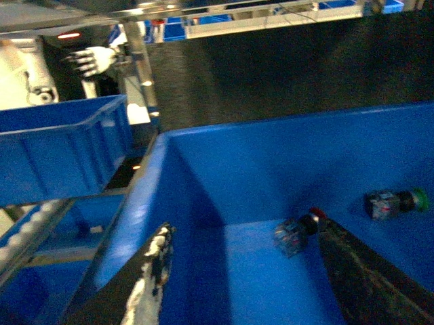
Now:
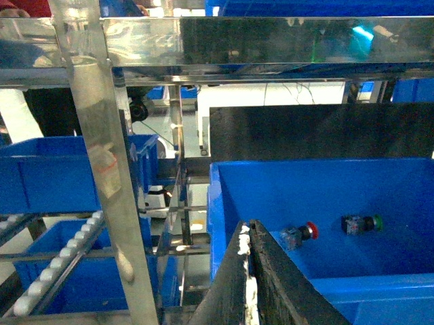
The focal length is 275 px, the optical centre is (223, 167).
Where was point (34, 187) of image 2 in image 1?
out of view
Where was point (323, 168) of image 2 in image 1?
[336, 127]
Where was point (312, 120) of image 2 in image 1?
[316, 48]
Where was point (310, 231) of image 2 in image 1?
[317, 221]
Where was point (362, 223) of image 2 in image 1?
[396, 203]
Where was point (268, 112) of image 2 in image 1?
[241, 42]
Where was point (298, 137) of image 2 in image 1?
[293, 79]
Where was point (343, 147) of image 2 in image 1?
[367, 90]
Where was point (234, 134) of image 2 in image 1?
[190, 84]
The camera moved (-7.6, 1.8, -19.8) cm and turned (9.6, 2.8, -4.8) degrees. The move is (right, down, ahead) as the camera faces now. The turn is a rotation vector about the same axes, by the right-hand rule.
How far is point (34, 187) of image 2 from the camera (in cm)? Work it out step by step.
Match in image 1: out of view, so can't triangulate
Depth: about 74.8 cm
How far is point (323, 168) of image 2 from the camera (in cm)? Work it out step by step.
Match in image 1: (336, 127)
Lens distortion: small
Corrected for the turn = (336, 127) rotated by (-9.6, -2.8, 4.8) degrees = (321, 182)
Parallax in y = 182 - 168 = 14 px
Pixels from centre = 182 - 167 = 15 px
Depth = (focal length * move down - pixels from centre * move ahead) / parallax = (275 * 1.8 - 15 * (-19.8)) / 14 = (495 - (-297)) / 14 = 792 / 14 = 56.6 cm
